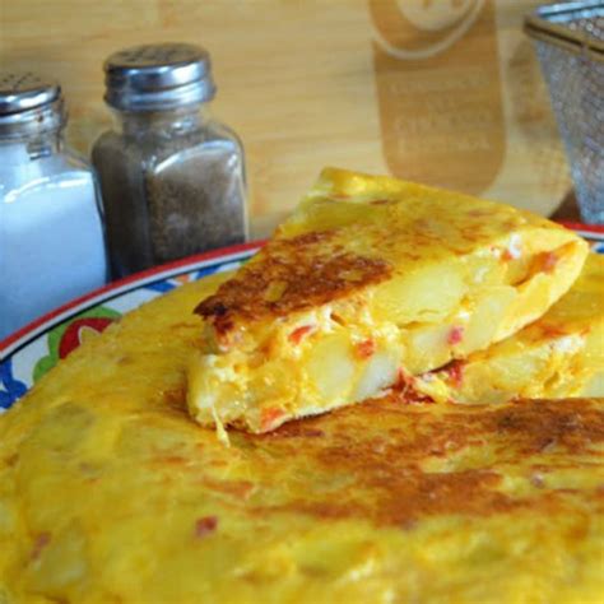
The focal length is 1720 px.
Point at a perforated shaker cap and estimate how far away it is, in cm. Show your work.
Pixel: (158, 77)
Opposite edges: (105, 82), (210, 73)
Size in the image = √((210 − 105)² + (82 − 73)²) = 105 px
Actual size ≈ 3.9 cm
Depth = focal length × actual size / size in the image = 1720 × 3.9 / 105 = 63.9 cm
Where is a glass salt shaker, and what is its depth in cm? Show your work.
Pixel: (166, 161)
Opposite edges: (158, 46), (173, 258)
Size in the image = √((173 − 158)² + (258 − 46)²) = 213 px
Actual size ≈ 8.1 cm
Depth = focal length × actual size / size in the image = 1720 × 8.1 / 213 = 65.4 cm
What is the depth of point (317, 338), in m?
0.514
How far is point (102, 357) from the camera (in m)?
0.529
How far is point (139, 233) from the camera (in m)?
0.669
